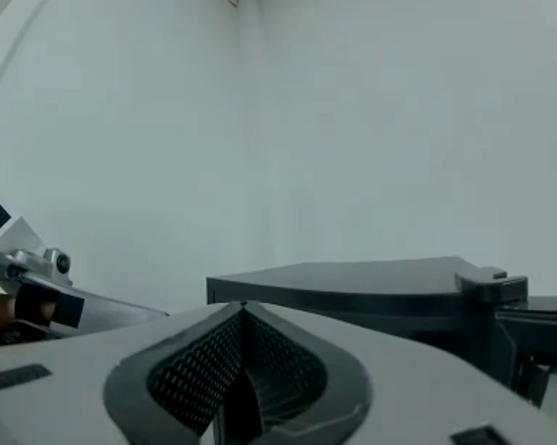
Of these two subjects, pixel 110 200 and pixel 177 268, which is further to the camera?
pixel 177 268

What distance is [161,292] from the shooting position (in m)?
0.577

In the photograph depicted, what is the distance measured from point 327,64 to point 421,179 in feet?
1.793

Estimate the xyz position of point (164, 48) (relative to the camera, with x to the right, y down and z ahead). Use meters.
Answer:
(-0.422, -0.673, 0.618)

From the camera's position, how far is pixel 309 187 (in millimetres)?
755

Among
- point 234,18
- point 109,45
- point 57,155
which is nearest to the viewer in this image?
point 57,155

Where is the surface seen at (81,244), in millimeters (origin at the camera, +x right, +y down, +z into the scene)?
(-475, 66, 410)

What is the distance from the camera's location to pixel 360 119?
2.180 ft

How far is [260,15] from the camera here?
93.0 cm

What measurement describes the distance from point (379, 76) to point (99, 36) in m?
0.946

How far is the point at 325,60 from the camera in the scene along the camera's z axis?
725 millimetres

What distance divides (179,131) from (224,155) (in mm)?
211

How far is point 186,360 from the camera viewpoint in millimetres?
62

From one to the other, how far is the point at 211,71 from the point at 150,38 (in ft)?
0.992

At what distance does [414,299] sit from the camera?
19.5 cm

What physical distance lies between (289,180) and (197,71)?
0.603 meters

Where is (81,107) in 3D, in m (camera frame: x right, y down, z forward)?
(-0.530, -0.308, 0.403)

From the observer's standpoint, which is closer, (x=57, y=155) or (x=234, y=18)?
(x=57, y=155)

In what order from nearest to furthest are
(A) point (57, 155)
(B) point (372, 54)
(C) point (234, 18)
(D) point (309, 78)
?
1. (A) point (57, 155)
2. (B) point (372, 54)
3. (D) point (309, 78)
4. (C) point (234, 18)

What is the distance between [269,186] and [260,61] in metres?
0.639

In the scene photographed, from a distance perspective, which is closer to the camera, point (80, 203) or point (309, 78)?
point (80, 203)

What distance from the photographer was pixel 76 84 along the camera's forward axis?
14.95 inches

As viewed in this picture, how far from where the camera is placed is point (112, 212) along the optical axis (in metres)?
0.479
